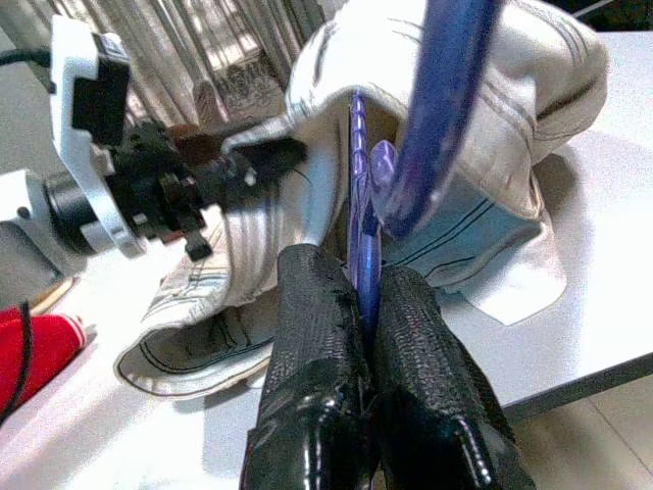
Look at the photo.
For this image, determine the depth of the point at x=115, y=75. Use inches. Approximately 7.2 inches.
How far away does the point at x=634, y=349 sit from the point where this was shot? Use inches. About 8.1 inches from the camera.
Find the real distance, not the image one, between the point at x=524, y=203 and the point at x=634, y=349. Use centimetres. Best guess: 8.9 centimetres.
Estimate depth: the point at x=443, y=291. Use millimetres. 282 millimetres, roughly.
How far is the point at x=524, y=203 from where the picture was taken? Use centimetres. Roughly 22.5 centimetres.
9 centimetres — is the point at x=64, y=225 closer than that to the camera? No.
